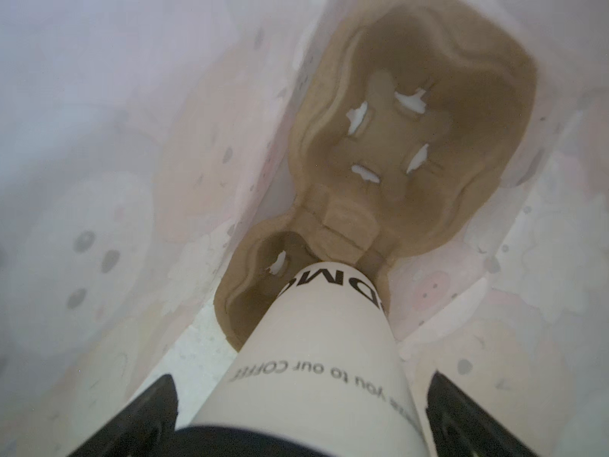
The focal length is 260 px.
I'm wondering how far the point at <579, 163> is from the point at <605, 246>. (Unit: m) Digits only.
Answer: 0.057
Can you measure the point at <561, 166> to the point at <252, 345>, in m? Digits only.
Answer: 0.201
checking depth order, the point at <605, 246> or the point at <238, 376> nearer the camera?
Answer: point at <238, 376>
does the point at <252, 345> sit further than 0.066 meters away from the lens
Yes or no?
Answer: Yes
